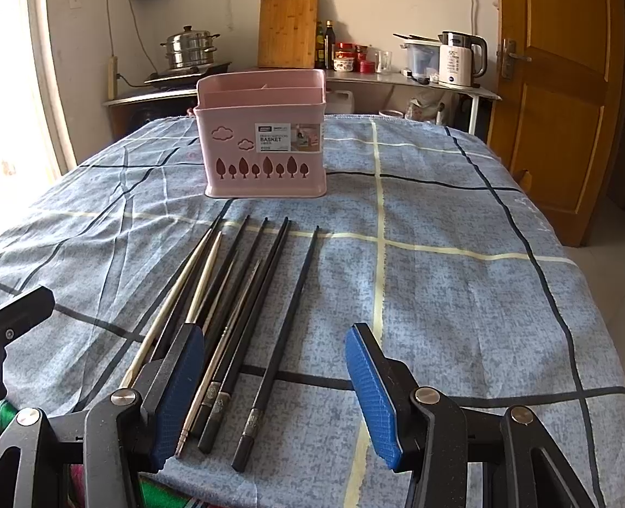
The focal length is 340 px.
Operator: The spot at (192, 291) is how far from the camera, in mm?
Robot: approx. 258 mm
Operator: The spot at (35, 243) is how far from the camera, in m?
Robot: approx. 0.304 m
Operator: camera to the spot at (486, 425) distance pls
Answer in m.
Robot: approx. 0.071 m
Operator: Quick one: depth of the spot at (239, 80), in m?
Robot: approx. 0.391 m
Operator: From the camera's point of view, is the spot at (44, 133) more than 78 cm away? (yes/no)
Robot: yes
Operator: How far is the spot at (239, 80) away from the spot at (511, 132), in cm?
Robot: approx. 139.6 cm
